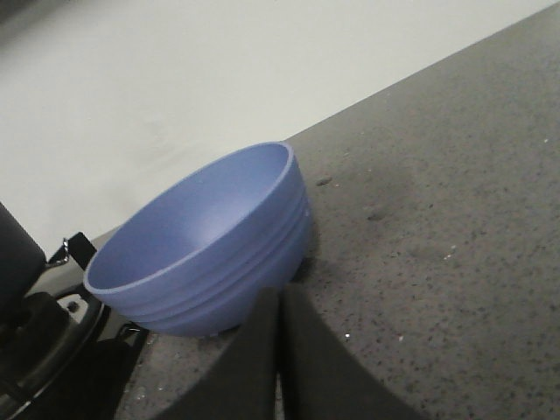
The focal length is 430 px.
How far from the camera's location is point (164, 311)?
218mm

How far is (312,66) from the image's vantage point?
54.2 cm

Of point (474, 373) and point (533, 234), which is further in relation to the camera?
point (533, 234)

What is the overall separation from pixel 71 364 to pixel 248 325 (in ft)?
0.98

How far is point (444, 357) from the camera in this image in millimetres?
176

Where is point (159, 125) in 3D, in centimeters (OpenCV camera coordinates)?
(-16.4, -10.0, 56.9)

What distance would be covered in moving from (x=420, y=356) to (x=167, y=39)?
476 millimetres

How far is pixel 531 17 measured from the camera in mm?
501

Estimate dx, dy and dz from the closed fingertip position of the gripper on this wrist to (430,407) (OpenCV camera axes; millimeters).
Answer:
(54, 45, 44)

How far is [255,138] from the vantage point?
0.58 metres

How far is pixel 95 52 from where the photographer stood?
1.735 feet

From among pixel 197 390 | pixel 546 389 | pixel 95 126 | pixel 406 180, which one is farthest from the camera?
pixel 95 126

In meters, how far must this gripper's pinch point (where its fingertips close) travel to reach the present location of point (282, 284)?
0.12

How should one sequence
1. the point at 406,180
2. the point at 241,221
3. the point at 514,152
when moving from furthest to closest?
1. the point at 406,180
2. the point at 514,152
3. the point at 241,221

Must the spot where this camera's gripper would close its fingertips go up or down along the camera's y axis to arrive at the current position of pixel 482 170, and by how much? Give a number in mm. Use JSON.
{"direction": "up", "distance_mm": 52}

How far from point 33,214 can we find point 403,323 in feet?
1.93

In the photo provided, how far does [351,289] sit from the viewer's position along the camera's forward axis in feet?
0.79

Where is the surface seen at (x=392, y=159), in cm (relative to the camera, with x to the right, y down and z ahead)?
(9.0, -3.4, 35.5)

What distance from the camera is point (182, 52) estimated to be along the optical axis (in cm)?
53.2

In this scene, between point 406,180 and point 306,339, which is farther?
point 406,180

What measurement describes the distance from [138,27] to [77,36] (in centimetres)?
7.5

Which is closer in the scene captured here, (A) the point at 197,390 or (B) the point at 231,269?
(A) the point at 197,390

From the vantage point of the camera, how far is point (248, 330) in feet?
0.29

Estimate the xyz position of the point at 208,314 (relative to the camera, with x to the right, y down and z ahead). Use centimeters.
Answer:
(-3.9, 5.9, 22.3)

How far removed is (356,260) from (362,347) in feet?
0.22

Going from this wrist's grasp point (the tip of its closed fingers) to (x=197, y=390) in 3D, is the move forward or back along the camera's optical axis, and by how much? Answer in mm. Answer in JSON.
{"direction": "back", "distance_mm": 49}

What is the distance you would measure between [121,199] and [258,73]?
0.869 ft
